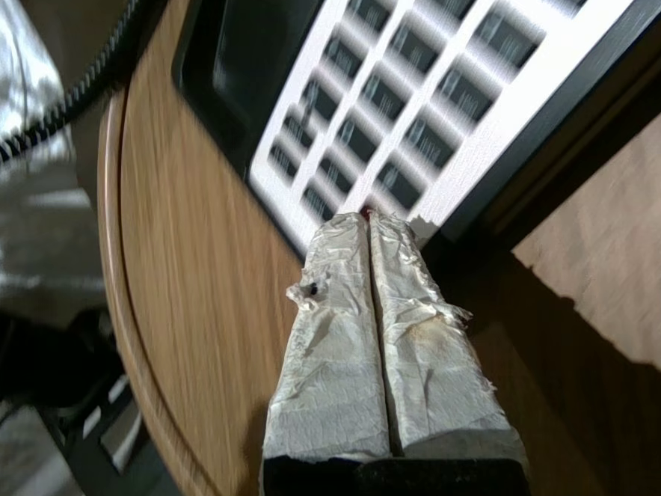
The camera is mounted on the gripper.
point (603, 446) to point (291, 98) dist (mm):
148
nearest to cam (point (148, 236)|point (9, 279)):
point (148, 236)
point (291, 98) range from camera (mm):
166
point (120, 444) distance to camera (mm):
503
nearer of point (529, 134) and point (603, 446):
point (529, 134)
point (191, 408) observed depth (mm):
273
